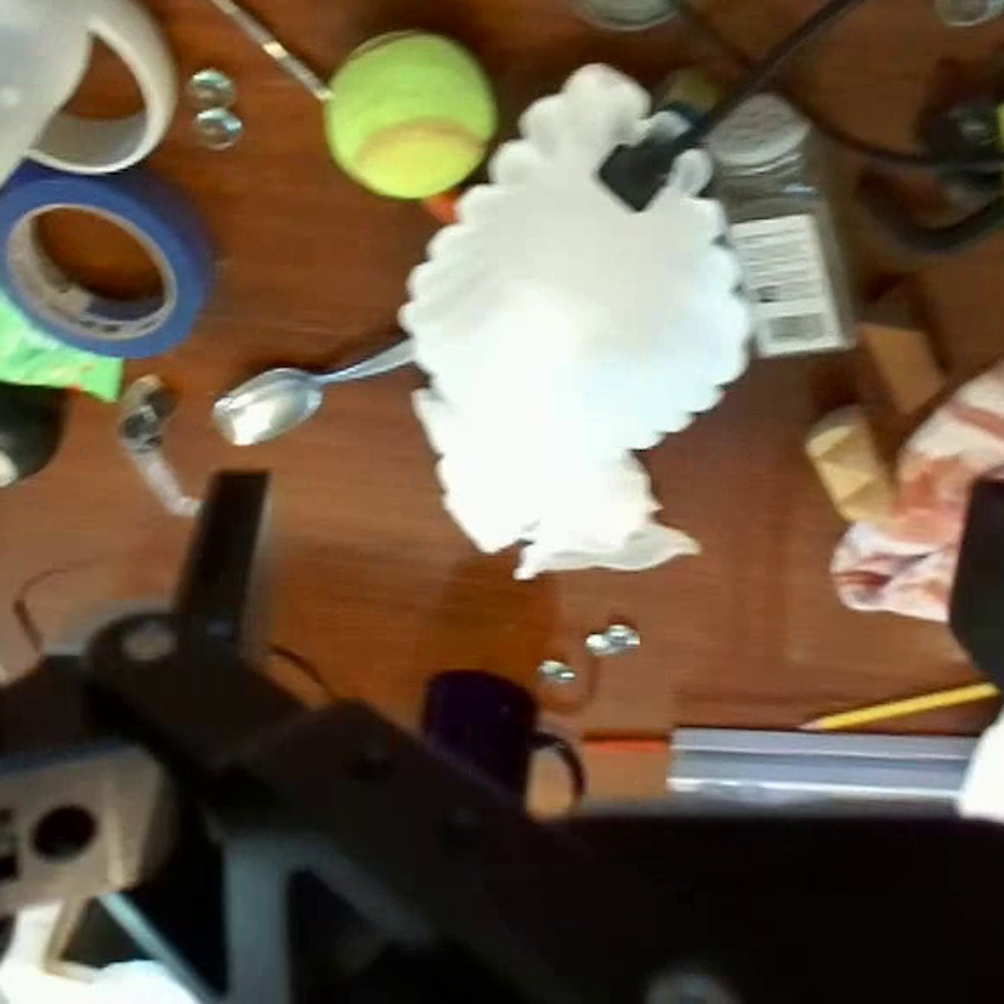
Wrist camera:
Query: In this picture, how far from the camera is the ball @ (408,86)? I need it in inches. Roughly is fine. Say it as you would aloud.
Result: Eighteen inches
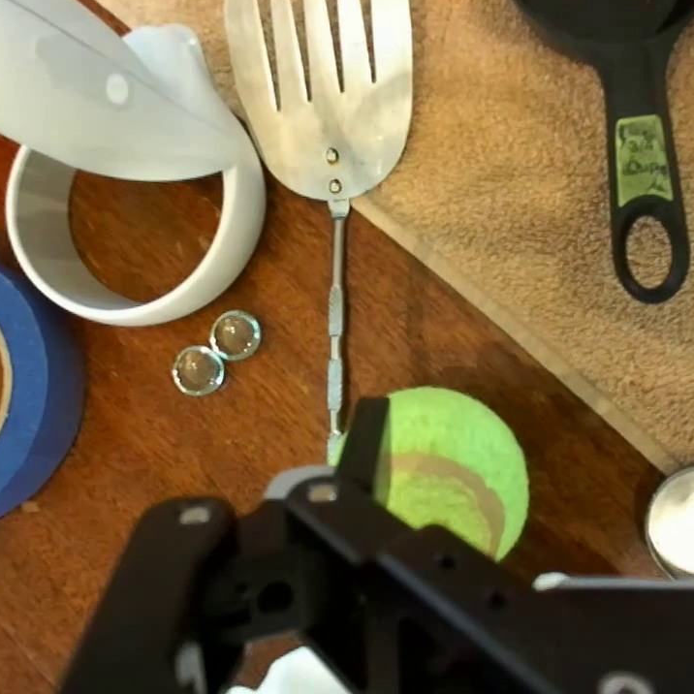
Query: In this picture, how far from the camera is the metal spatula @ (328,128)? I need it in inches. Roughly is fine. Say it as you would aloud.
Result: Ten inches
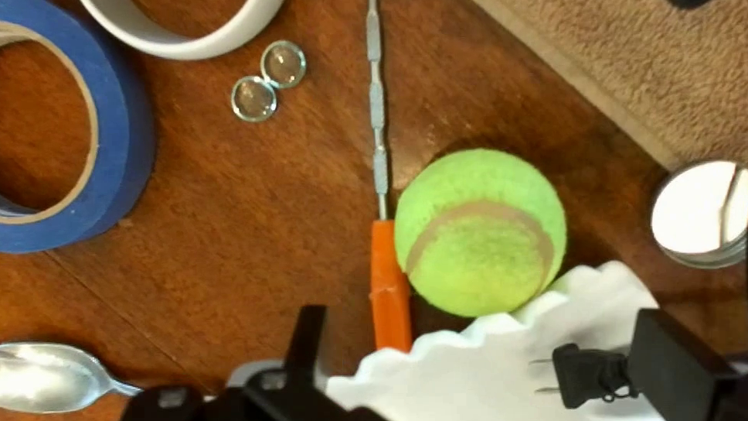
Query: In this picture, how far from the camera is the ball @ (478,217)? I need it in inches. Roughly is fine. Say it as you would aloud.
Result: Seven inches
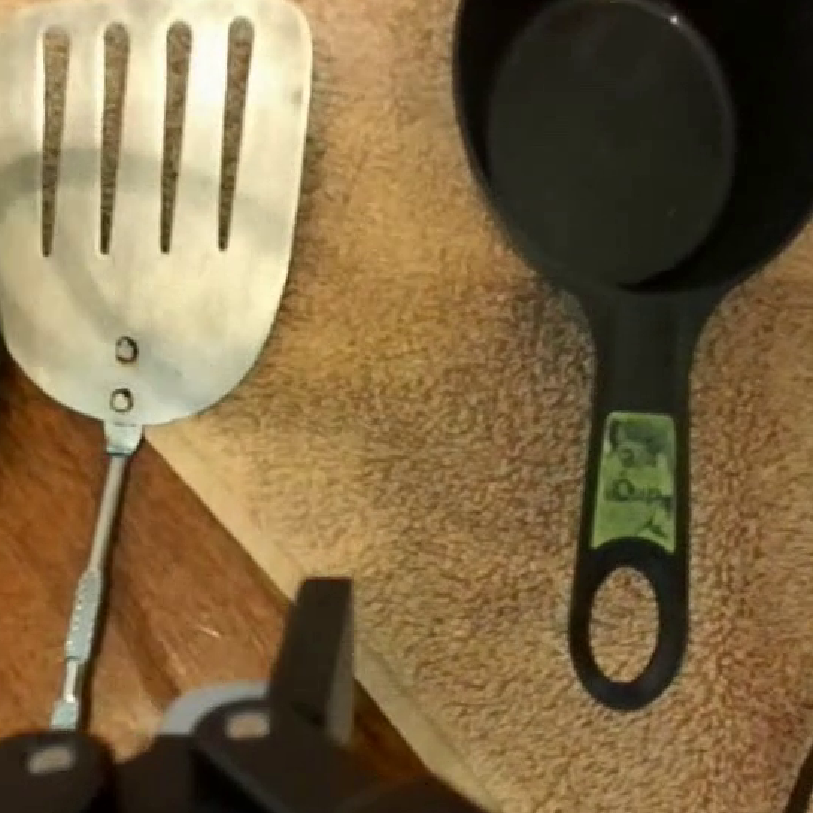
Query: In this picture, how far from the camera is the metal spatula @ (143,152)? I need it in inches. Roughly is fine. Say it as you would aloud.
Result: Nine inches
